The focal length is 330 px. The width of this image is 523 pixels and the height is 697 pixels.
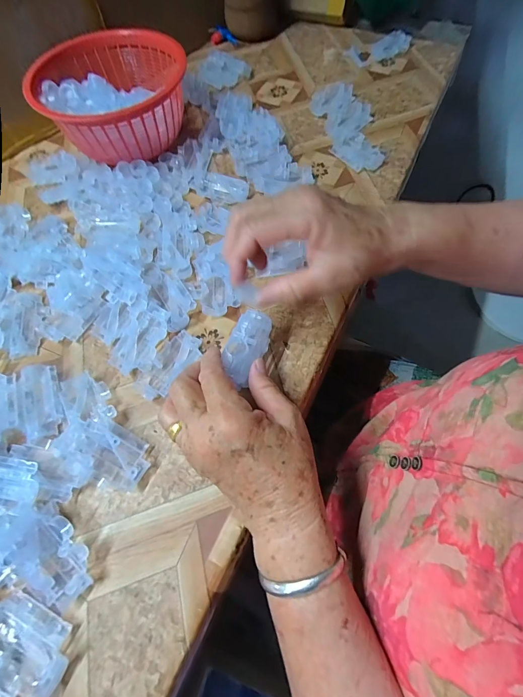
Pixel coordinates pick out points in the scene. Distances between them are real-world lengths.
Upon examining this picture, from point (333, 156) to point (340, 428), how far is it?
34.8 cm

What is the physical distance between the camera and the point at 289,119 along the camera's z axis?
46.2 centimetres

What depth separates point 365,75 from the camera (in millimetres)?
508

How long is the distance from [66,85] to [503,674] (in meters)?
0.635

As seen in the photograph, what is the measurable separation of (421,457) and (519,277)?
183 millimetres

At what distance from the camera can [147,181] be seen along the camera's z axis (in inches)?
15.80

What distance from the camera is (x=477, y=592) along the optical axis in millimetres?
167

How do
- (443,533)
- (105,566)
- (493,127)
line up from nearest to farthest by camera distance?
1. (443,533)
2. (105,566)
3. (493,127)

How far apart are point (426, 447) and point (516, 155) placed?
61.86 inches

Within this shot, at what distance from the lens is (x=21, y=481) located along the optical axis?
0.811 ft

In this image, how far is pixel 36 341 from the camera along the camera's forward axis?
0.321 m

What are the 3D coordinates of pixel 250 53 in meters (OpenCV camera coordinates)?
(-0.019, -0.505, 0.558)

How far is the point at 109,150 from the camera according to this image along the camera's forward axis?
39.6cm

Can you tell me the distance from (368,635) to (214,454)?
143 mm

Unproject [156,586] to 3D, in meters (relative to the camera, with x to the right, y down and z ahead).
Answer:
(-0.074, 0.168, 0.230)

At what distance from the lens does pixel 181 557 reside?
0.238 metres

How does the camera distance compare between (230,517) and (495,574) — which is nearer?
(495,574)

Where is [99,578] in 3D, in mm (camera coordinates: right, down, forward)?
(-116, 165, 233)

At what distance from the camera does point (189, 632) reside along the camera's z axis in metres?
0.219

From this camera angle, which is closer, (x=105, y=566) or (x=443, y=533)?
(x=443, y=533)

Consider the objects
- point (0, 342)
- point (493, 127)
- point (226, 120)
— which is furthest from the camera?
point (493, 127)

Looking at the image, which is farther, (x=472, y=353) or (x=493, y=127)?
(x=493, y=127)

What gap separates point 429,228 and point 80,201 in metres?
0.380
